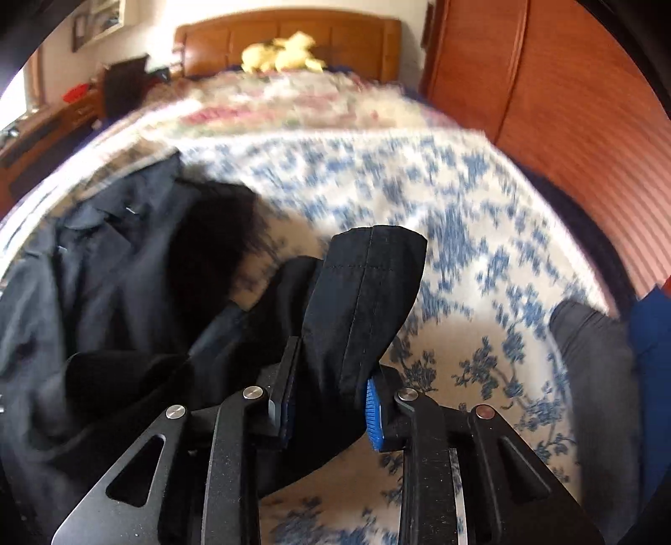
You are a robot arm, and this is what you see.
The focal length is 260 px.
does the surface at 434,335 exceed 10 cm in distance from the camera
Reply YES or NO. -> YES.
what is distance of the surface at 343,496 to the camera -> 11.6 cm.
Tell me the distance between the camera and the surface at 395,184. -> 33.7 cm.
What's the range from the camera to the surface at 356,305? -> 10.5 cm.
Of the surface at 368,493 and the surface at 378,138, which sits deeper in the scene? -> The surface at 378,138.
The surface at 395,184 to the surface at 356,305, how far? -> 28.4 cm.
Can you tell how far the surface at 173,118 is from the camera? -> 65.1 cm.
